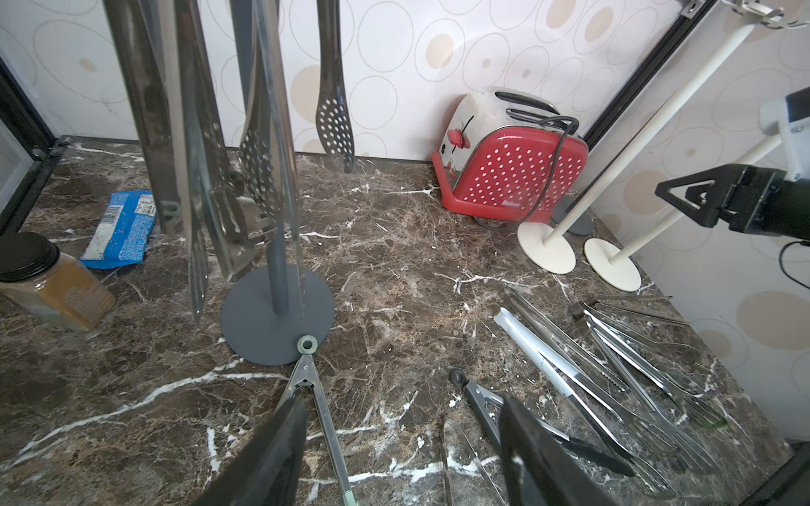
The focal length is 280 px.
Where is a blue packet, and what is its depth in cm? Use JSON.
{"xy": [120, 228], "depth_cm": 37.3}
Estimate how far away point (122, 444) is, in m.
0.27
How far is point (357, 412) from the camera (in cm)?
33.8
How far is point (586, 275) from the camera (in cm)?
61.0
